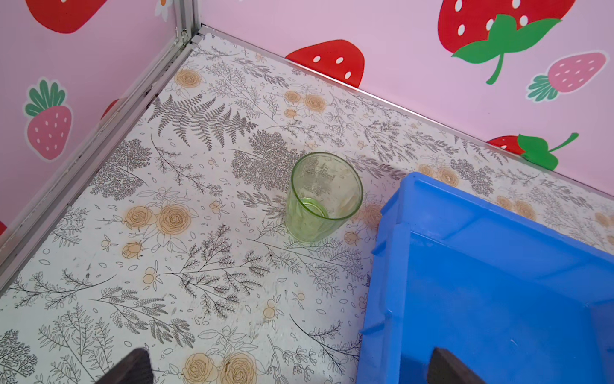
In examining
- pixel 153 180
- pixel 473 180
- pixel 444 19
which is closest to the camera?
pixel 153 180

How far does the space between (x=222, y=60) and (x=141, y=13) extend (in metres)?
0.134

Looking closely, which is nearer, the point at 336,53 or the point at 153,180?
the point at 153,180

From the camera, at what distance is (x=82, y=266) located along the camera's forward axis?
0.294 meters

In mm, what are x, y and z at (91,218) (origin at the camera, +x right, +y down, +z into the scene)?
(-252, 29, 321)

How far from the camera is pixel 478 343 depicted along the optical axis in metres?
0.367

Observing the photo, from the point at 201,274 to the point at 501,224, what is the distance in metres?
0.369

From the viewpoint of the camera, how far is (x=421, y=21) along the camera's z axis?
488 millimetres

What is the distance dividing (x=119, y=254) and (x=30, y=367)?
115 mm

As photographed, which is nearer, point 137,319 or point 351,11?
point 137,319

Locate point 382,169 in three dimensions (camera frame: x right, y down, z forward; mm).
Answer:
(122, -33, 480)

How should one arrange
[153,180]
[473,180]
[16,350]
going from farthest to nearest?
[473,180] > [153,180] > [16,350]

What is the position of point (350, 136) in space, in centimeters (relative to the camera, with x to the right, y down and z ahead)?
(7.2, -8.7, 49.9)

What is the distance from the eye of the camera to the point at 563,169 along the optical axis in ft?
2.043

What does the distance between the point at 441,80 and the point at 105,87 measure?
0.563m

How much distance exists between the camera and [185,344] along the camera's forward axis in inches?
11.28

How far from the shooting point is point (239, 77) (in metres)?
0.498

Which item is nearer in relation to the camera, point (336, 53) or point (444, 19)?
point (444, 19)

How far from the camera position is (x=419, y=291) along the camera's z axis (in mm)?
381

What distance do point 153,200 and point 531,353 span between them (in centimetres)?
51.7

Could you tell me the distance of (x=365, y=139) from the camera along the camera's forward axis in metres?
0.504

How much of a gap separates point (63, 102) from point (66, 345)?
0.268m

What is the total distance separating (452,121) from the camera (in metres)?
0.604
